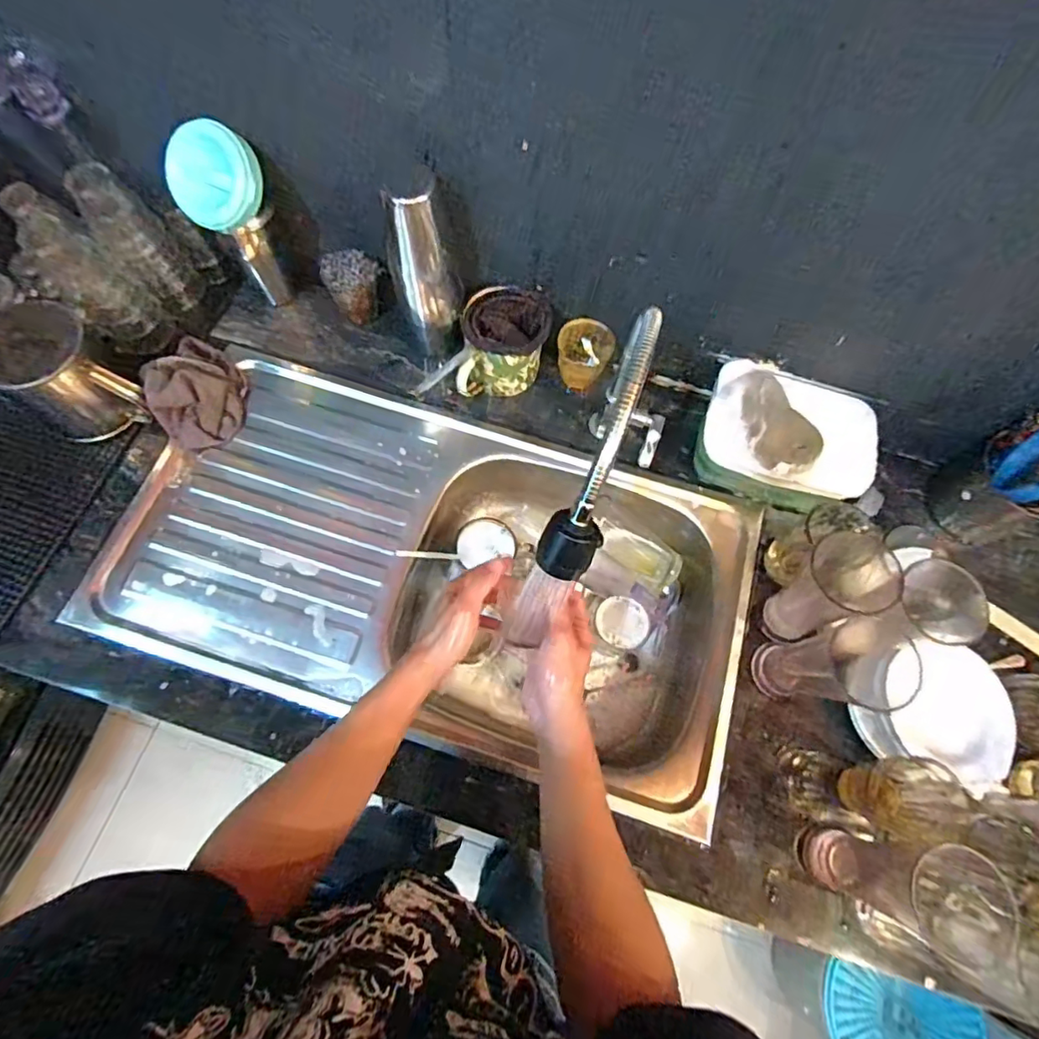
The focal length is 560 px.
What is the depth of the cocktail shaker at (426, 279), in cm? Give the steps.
Edge pixels: (400, 173), (444, 361)
Physical span ≈ 23.4 cm
Apparent span = √((444 - 400)² + (361 - 173)²) = 193 px
Depth = focal length × physical span / apparent span = 560 × 23.4 / 193 = 67.9 cm
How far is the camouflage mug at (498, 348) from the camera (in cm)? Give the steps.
Edge pixels: (504, 286), (504, 397)
Physical span ≈ 14.4 cm
Apparent span = 397 - 286 = 111 px
Depth = focal length × physical span / apparent span = 560 × 14.4 / 111 = 72.6 cm
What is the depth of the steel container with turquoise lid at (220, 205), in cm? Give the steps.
Edge pixels: (163, 156), (293, 290)
Physical span ≈ 23.1 cm
Apparent span = √((293 - 163)² + (290 - 156)²) = 187 px
Depth = focal length × physical span / apparent span = 560 × 23.1 / 187 = 69.2 cm
